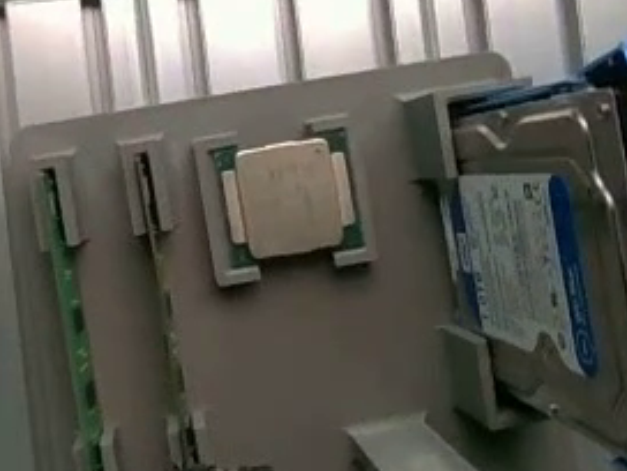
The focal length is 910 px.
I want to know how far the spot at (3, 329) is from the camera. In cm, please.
36.3 centimeters
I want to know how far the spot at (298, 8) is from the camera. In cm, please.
37.7 centimeters
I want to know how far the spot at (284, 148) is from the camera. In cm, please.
35.5 centimeters
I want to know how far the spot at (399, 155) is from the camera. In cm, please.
37.9 centimeters
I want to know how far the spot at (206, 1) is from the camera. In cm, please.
37.1 centimeters
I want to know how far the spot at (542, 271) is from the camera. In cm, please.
29.2 centimeters
